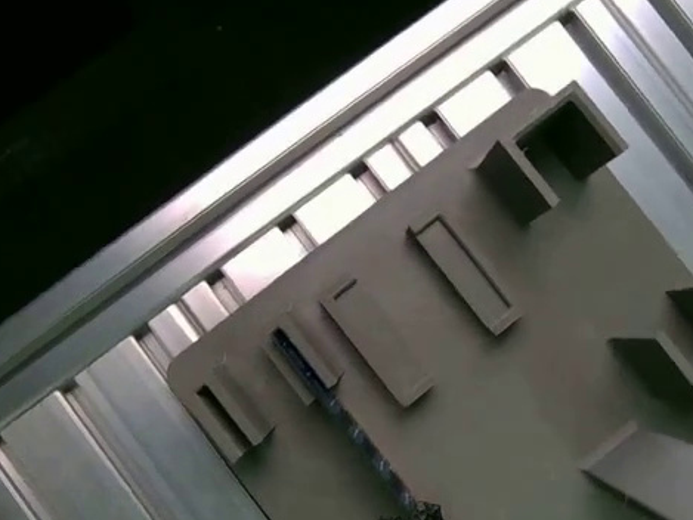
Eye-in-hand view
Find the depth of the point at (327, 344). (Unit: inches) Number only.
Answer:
9.7
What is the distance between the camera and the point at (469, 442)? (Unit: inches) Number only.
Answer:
9.5
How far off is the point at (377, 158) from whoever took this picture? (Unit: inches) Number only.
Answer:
10.4
